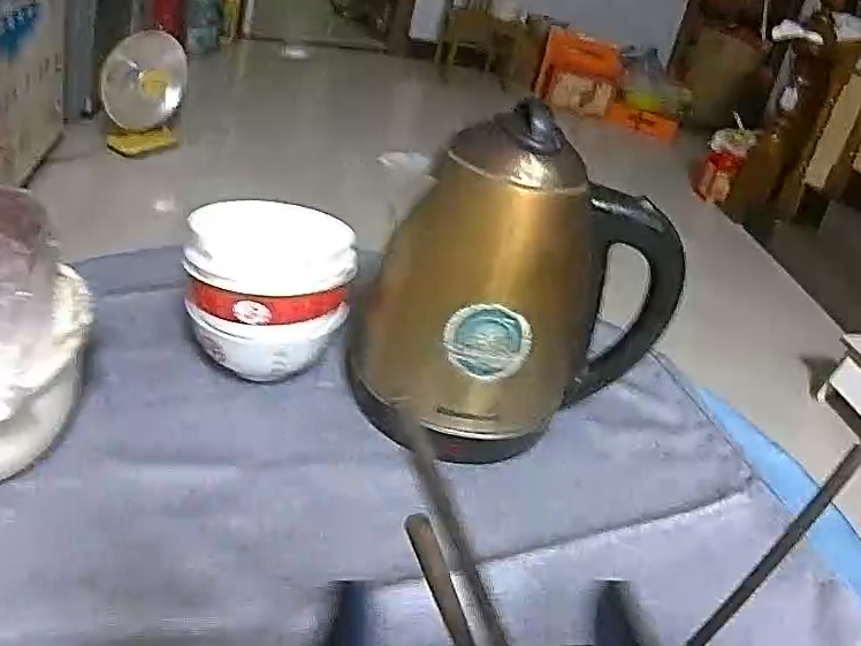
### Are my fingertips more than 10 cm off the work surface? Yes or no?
yes

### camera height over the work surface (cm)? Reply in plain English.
It's 33.4 cm up.

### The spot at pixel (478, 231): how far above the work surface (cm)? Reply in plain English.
Its height is 16.1 cm.

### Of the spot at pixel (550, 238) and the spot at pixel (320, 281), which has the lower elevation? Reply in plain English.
The spot at pixel (320, 281) is lower.

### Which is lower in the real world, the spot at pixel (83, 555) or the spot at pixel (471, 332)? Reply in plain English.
The spot at pixel (83, 555) is lower.

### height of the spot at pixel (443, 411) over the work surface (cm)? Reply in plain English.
Its height is 4.2 cm.

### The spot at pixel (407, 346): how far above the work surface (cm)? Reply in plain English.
Its height is 7.5 cm.

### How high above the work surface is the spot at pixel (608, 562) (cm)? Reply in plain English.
It's 0.0 cm up.

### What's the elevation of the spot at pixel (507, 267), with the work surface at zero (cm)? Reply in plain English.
It's 14.5 cm up.

